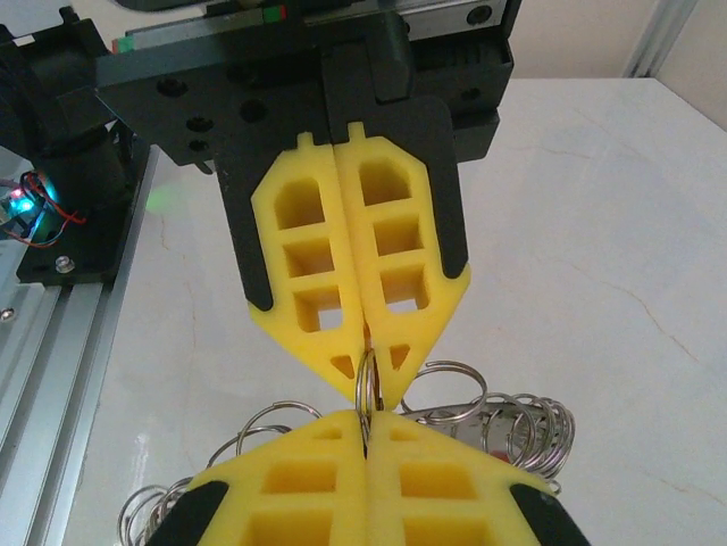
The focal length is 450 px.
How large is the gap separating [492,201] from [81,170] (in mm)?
364

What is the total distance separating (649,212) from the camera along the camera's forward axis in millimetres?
448

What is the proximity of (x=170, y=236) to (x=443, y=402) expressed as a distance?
26.6 cm

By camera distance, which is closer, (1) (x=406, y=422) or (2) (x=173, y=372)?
(1) (x=406, y=422)

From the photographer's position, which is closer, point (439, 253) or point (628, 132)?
point (439, 253)

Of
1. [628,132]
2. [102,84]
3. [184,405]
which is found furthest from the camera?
[628,132]

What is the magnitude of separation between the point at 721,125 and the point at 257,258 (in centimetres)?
75.6

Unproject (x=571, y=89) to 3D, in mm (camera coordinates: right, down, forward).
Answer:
(301, -262, 633)

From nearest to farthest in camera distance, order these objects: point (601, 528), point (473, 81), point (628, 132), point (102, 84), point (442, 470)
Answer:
point (442, 470), point (102, 84), point (473, 81), point (601, 528), point (628, 132)

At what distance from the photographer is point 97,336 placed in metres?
0.318

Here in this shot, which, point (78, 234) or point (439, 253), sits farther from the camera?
point (78, 234)

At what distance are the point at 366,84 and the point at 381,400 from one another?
0.070 metres

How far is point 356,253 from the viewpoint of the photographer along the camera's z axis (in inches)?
3.92

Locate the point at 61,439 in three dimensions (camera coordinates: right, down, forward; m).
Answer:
(-0.181, 0.101, 0.267)

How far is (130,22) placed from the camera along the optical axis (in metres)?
0.574

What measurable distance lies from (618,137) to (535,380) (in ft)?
1.283

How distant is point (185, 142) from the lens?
0.395 ft

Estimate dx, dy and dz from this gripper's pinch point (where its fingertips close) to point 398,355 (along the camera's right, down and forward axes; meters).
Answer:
(0.007, -0.015, 0.010)

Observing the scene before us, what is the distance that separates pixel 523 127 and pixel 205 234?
0.399m

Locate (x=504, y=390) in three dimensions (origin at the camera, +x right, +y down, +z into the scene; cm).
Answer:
(9.8, 8.0, 30.3)

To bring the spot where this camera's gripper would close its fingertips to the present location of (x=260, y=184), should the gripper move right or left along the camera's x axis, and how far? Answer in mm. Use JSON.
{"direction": "left", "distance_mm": 24}

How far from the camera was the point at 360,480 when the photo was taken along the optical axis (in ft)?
0.210

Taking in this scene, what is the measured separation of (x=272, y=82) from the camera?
10.3 cm

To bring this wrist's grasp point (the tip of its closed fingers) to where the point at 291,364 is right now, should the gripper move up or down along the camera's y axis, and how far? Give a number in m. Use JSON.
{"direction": "down", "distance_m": 0.029}

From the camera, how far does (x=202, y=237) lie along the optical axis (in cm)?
38.7

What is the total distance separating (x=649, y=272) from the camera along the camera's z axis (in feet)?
1.277

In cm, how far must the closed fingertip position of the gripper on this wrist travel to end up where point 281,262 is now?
4.1
